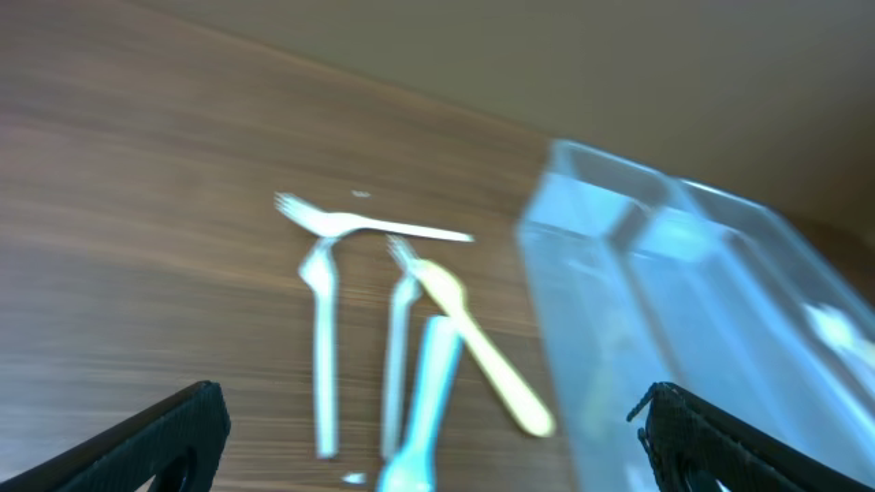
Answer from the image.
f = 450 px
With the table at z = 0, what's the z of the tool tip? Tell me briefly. The drop is 16.0 cm.
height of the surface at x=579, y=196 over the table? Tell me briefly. It's 5.3 cm up.
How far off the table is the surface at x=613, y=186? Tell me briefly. It's 7.3 cm up.
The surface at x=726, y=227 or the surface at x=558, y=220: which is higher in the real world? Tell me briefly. The surface at x=726, y=227 is higher.
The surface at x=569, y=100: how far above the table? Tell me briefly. Its height is 5.5 cm.
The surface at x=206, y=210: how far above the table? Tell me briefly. It's 0.0 cm up.
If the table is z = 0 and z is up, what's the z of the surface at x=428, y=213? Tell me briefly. It's 0.0 cm up.
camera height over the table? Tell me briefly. The camera is at 24.4 cm.
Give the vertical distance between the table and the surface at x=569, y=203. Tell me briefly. Its height is 4.3 cm.
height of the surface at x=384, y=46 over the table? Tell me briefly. Its height is 4.7 cm.
